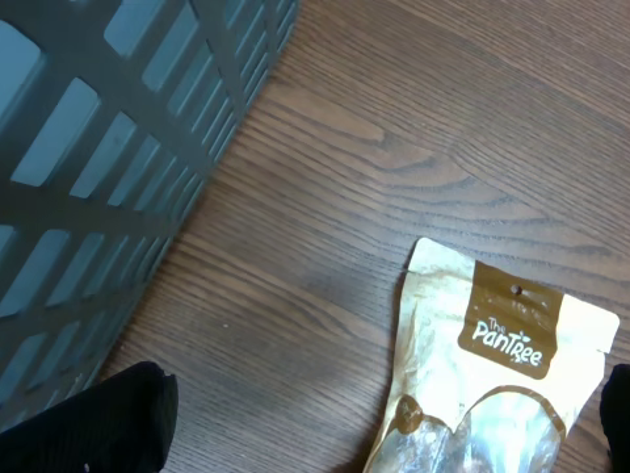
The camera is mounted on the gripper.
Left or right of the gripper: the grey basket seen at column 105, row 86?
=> left
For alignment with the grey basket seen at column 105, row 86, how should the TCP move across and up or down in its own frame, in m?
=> 0.071 metres to the left, then 0.059 metres up
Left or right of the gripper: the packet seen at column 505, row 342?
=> right
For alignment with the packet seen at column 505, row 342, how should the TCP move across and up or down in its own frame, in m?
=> 0.086 metres to the right, then 0.111 metres down
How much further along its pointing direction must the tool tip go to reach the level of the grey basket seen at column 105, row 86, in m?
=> 0.047 metres
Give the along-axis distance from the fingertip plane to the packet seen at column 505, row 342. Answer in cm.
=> 14.8 centimetres
